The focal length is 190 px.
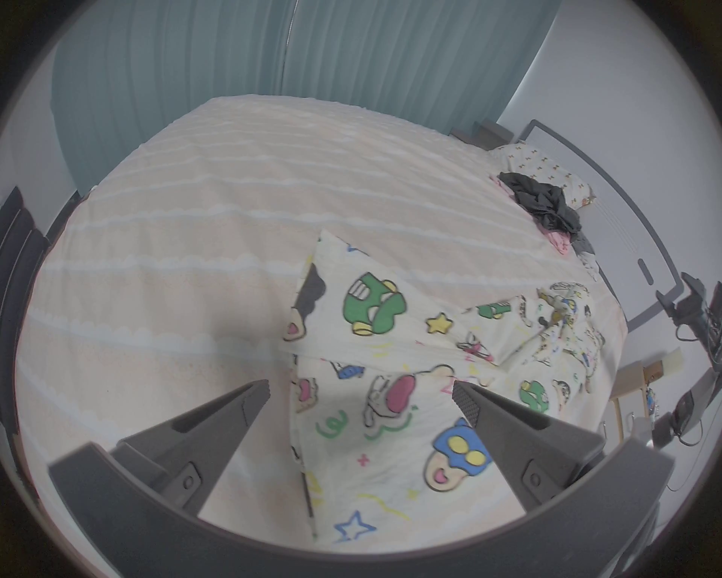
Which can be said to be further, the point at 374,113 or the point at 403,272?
the point at 374,113

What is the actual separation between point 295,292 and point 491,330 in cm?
19.9

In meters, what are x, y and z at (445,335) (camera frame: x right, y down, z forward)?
(0.070, 0.039, 0.153)

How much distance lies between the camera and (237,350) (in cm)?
12.4

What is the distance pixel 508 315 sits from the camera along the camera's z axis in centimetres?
18.7

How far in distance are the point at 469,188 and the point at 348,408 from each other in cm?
55.6

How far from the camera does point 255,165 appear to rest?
256 mm

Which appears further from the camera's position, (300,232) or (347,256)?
(300,232)

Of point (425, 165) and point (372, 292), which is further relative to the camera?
point (425, 165)

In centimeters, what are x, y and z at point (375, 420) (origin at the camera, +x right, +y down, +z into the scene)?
(1.0, 9.0, 11.8)

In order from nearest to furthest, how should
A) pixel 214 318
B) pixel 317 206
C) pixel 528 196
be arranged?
pixel 214 318 → pixel 317 206 → pixel 528 196

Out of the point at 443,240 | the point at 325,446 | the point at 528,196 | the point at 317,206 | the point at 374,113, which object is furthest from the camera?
the point at 374,113

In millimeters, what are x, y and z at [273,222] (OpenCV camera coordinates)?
(-96, -74, 200)

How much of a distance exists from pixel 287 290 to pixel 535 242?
1.990ft

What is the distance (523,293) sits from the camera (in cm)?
26.0

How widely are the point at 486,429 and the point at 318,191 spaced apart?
0.965ft

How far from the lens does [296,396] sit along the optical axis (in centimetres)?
11.6

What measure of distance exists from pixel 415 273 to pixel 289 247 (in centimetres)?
13.7

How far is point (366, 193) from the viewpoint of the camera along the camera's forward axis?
10.95 inches

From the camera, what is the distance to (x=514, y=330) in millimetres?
181

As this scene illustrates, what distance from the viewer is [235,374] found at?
0.376 ft

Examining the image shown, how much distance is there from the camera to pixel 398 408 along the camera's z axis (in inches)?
4.83

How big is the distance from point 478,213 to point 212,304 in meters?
0.471
